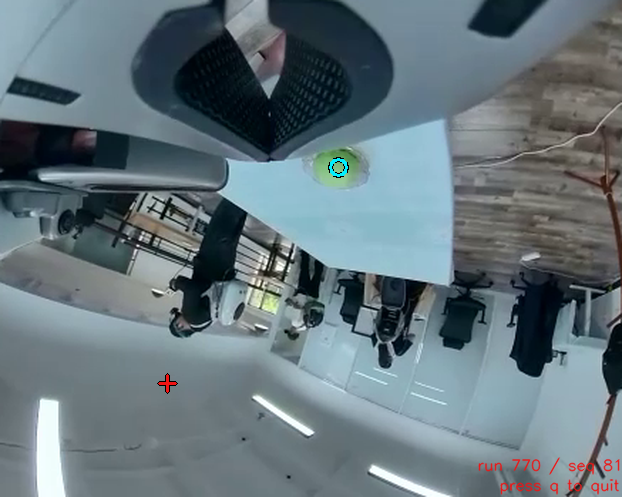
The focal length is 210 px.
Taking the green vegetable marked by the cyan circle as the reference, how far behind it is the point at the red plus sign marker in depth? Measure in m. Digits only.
2.44
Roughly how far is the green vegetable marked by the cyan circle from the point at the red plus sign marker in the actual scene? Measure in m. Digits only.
4.41
